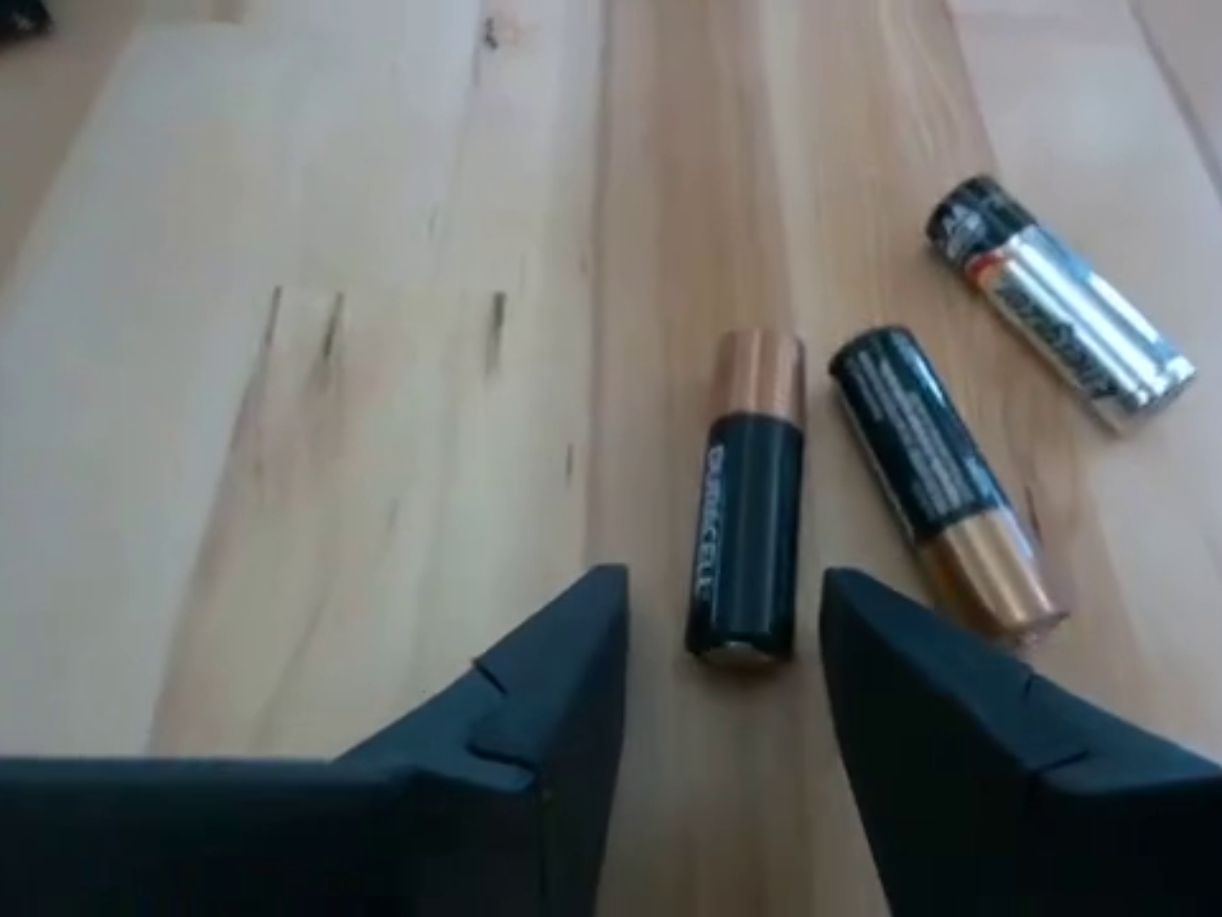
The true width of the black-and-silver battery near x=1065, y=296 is 1.5 centimeters.
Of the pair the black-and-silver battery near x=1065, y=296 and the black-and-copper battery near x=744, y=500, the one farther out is the black-and-silver battery.
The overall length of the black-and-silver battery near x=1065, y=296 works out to 4.9 centimeters.
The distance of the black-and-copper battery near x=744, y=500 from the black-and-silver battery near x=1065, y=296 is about 6.5 centimeters.
